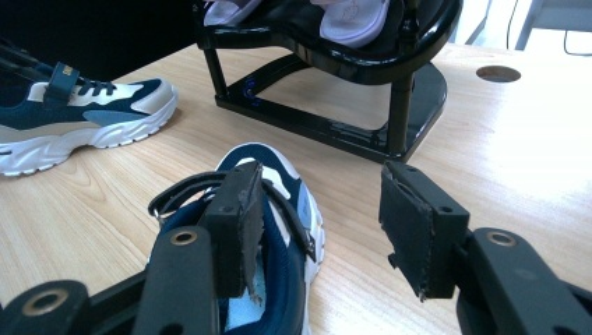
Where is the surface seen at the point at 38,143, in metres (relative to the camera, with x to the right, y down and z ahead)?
(-0.290, -0.027, 0.340)

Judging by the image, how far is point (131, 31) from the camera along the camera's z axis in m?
1.077

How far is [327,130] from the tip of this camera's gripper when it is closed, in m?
0.215

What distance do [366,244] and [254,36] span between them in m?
0.221

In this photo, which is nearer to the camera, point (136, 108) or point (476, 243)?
point (476, 243)

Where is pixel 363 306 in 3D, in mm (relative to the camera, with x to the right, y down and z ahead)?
(44, 89, 193)

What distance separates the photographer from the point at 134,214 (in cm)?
28.1

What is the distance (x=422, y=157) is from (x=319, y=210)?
11.7cm

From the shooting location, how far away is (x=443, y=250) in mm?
73

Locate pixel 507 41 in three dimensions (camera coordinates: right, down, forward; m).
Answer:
(1.155, -0.684, 1.637)

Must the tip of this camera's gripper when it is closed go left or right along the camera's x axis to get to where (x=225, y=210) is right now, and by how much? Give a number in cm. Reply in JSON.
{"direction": "left", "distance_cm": 2.6}

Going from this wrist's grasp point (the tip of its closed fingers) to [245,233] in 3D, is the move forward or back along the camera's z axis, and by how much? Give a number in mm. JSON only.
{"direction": "back", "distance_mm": 38}

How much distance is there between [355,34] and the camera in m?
0.237

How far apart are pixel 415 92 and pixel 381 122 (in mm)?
58

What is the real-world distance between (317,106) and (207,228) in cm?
32.6

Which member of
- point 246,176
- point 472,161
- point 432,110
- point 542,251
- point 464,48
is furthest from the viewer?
point 464,48

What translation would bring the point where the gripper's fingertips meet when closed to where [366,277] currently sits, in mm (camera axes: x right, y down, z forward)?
(40, 69, 95)

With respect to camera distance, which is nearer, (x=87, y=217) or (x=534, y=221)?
(x=534, y=221)

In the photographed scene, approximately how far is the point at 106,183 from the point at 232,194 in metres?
0.302

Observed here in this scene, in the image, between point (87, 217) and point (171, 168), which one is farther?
point (171, 168)

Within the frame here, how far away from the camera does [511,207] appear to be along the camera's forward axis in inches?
9.20

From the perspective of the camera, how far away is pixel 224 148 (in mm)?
341

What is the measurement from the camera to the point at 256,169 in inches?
4.00

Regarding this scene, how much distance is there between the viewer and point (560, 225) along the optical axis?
0.217 meters

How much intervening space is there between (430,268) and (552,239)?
20.1 centimetres

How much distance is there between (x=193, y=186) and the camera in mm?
149

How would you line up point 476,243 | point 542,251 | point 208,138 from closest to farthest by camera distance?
point 476,243 < point 542,251 < point 208,138
